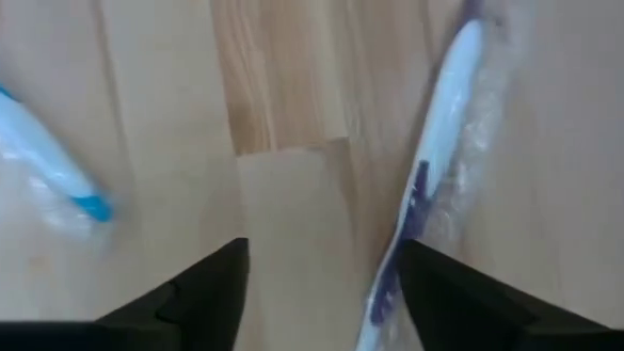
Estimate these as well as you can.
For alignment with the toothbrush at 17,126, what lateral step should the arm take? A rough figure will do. left: 5 inches
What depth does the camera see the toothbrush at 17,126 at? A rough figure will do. 5 inches
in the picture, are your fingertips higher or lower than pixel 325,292 higher
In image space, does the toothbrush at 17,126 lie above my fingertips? yes
